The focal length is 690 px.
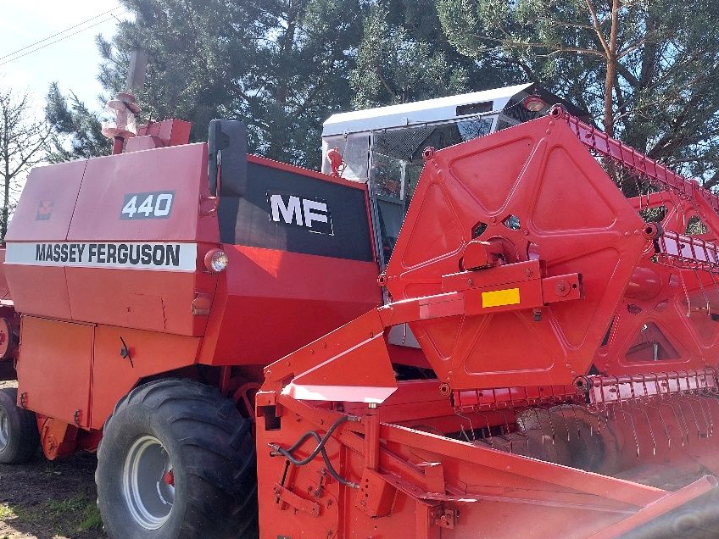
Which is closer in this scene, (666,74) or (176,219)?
(176,219)

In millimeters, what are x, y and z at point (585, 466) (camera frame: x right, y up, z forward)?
(1111, -972, 3395)

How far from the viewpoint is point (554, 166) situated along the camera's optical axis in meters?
2.61

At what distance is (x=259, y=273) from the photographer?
3.82 metres

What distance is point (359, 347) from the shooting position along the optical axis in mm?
3058

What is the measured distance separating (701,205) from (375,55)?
21.2ft

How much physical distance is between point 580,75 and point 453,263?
5.78 metres

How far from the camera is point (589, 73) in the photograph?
7.89m

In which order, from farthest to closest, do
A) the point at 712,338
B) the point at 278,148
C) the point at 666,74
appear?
the point at 278,148 > the point at 666,74 > the point at 712,338

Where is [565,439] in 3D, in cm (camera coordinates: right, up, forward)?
(100, -83, 337)

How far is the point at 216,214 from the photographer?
3742 mm

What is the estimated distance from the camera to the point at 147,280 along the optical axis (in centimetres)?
394

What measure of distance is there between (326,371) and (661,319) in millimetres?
1538

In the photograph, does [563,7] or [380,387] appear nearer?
[380,387]

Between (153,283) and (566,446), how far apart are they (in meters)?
2.38

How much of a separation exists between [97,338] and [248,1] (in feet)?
31.8

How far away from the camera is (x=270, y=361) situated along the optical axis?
401 centimetres

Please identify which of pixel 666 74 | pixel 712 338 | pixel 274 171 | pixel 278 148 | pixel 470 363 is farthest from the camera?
pixel 278 148

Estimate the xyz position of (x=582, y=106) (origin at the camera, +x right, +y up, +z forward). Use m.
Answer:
(2.48, 1.81, 7.86)

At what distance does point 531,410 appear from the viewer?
3.32 meters

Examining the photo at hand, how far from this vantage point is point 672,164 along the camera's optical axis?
7.26 metres

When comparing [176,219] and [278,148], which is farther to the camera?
[278,148]

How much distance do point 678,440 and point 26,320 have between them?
4668 mm
